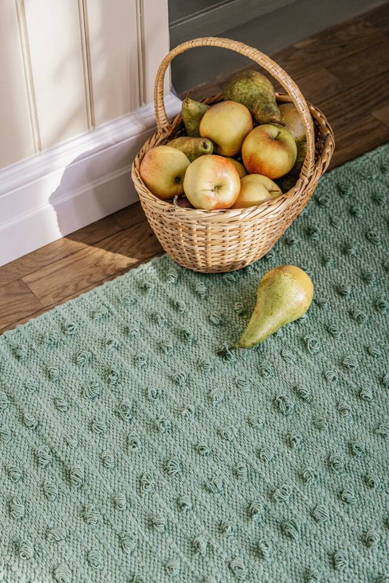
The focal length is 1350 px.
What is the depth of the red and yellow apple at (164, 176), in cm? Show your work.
Edge pixels: (164, 145), (164, 200)
Actual size ~ 7.3 cm
Size in the image = 200 - 145 = 55 px
Distance from the camera = focal length * actual size / size in the image = 1350 * 7.3 / 55 = 179.2 cm
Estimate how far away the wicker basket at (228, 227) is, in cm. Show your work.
Edge pixels: (226, 38), (226, 272)
Actual size ~ 31.3 cm
Size in the image = 272 - 38 = 234 px
Distance from the camera = focal length * actual size / size in the image = 1350 * 31.3 / 234 = 180.6 cm
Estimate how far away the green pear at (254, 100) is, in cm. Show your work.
Edge pixels: (227, 81), (283, 124)
Actual size ~ 9.6 cm
Size in the image = sqrt((283 - 227)**2 + (124 - 81)**2) = 71 px
Distance from the camera = focal length * actual size / size in the image = 1350 * 9.6 / 71 = 182.5 cm
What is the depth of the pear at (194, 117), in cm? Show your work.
Edge pixels: (194, 100), (194, 137)
Actual size ~ 5.1 cm
Size in the image = 137 - 100 = 37 px
Distance from the camera = focal length * actual size / size in the image = 1350 * 5.1 / 37 = 186.1 cm
